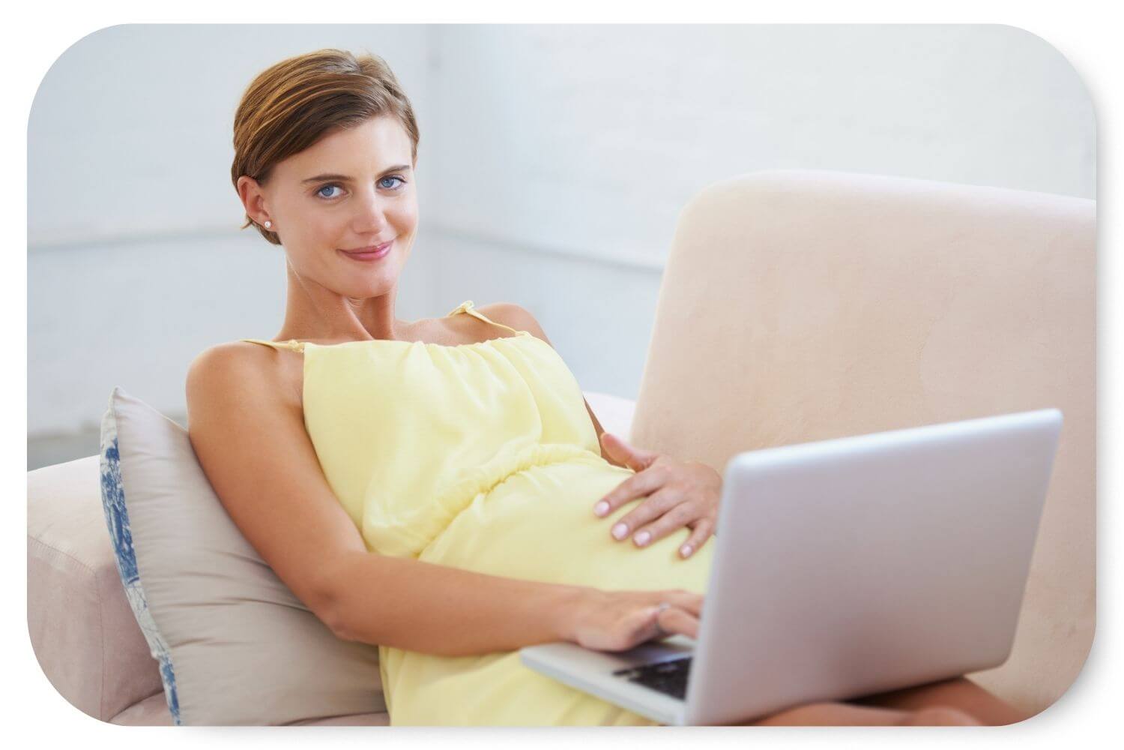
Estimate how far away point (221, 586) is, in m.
2.486
